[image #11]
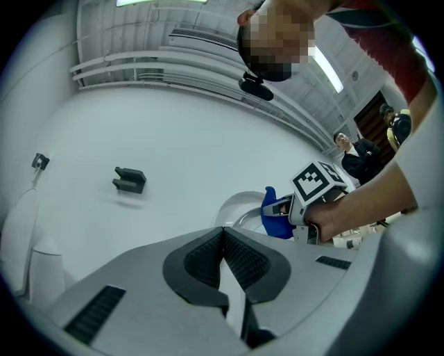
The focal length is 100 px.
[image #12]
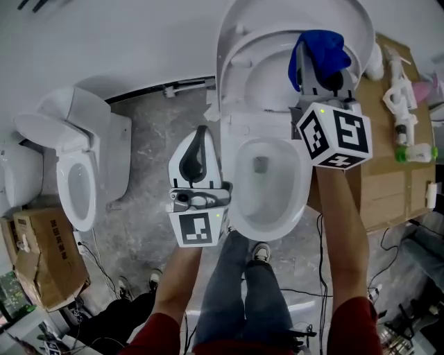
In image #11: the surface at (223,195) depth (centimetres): 72.7
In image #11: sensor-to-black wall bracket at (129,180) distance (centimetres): 48.2
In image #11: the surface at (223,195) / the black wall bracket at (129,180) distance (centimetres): 59.7
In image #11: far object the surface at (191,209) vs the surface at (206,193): surface at (206,193)
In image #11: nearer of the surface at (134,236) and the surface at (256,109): surface at (134,236)
